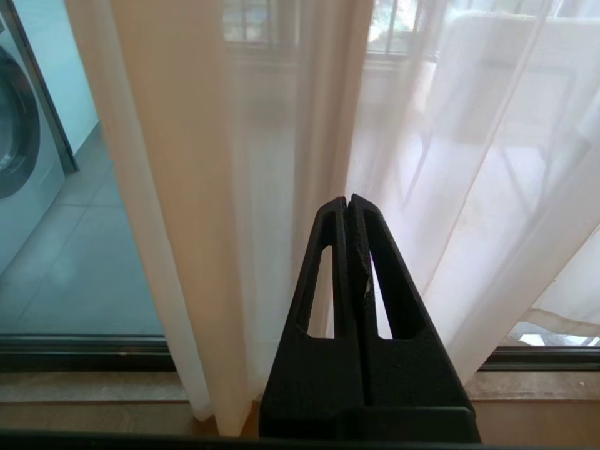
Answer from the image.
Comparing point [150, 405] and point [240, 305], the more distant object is point [150, 405].
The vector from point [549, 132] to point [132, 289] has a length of 1215 mm.
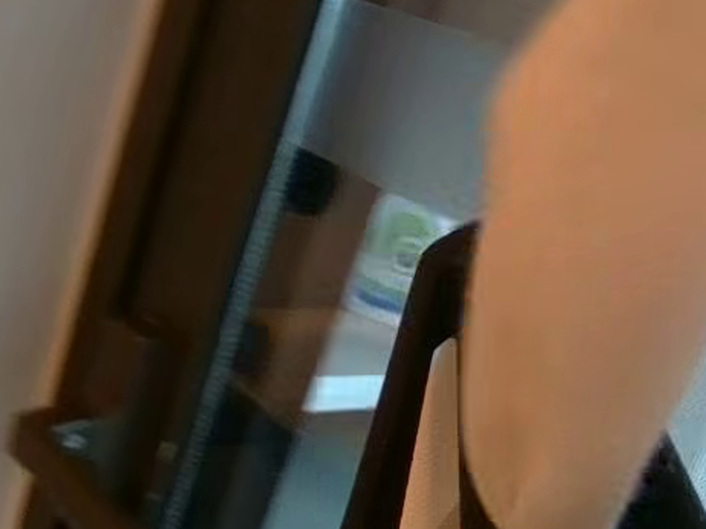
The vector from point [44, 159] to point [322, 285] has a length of 154 mm.
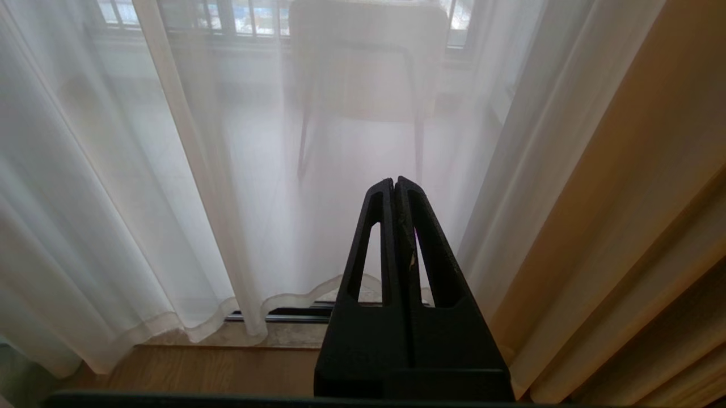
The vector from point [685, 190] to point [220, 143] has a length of 718 mm.
